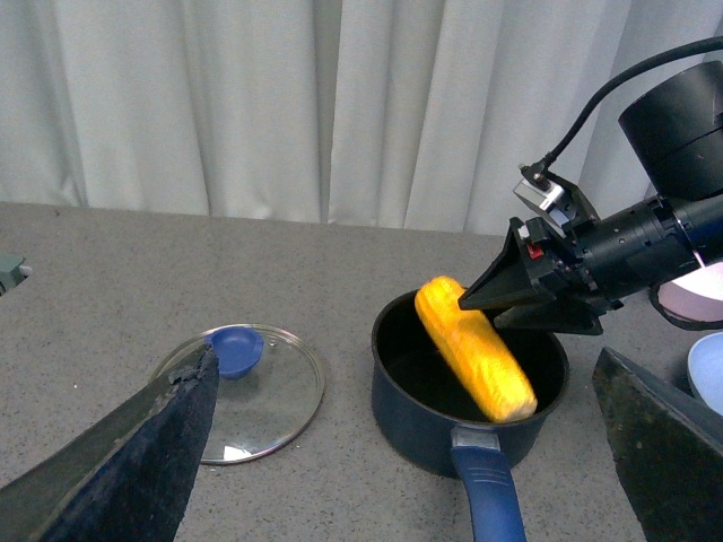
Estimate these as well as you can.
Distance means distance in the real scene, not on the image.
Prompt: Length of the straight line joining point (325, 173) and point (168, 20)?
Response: 11.2 inches.

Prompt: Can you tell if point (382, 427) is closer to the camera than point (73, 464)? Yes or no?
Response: No.

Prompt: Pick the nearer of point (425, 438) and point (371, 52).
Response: Point (425, 438).

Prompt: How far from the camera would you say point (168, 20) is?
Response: 22.8 inches.

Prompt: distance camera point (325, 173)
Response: 27.5 inches.

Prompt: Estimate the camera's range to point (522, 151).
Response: 25.9 inches.

